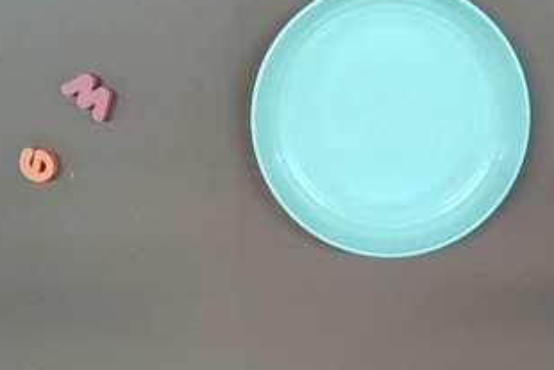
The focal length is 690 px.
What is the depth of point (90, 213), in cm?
53.6
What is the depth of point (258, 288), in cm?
55.7
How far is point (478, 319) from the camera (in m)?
0.57
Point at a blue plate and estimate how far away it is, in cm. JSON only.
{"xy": [392, 108], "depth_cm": 50.9}
